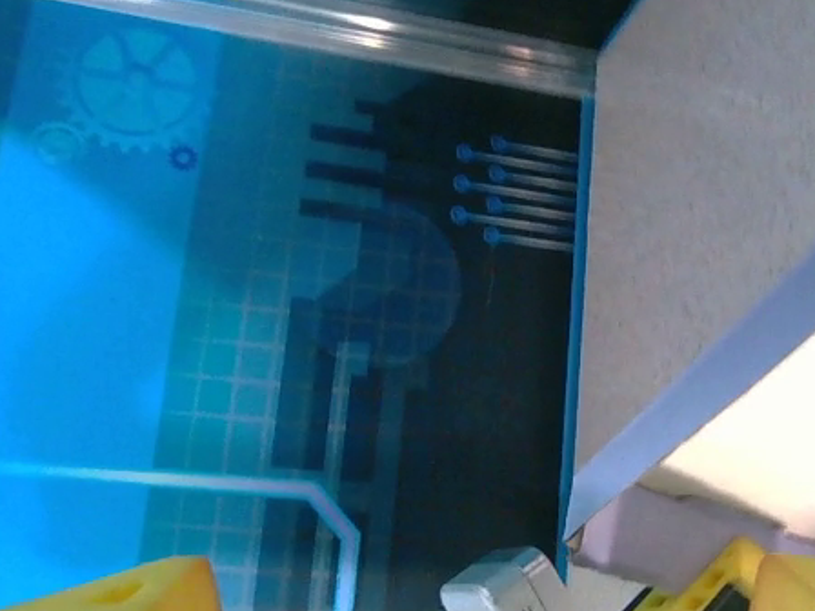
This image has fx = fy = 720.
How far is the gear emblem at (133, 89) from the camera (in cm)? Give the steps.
Real span ≈ 13.4 cm
Edges: (62, 89), (199, 89)
Apparent span = 199 - 62 = 137 px
Depth = focal length × real span / apparent span = 720 × 13.4 / 137 = 70.4 cm
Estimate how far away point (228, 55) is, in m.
0.769
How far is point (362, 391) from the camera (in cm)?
74.2
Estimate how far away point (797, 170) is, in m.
0.403
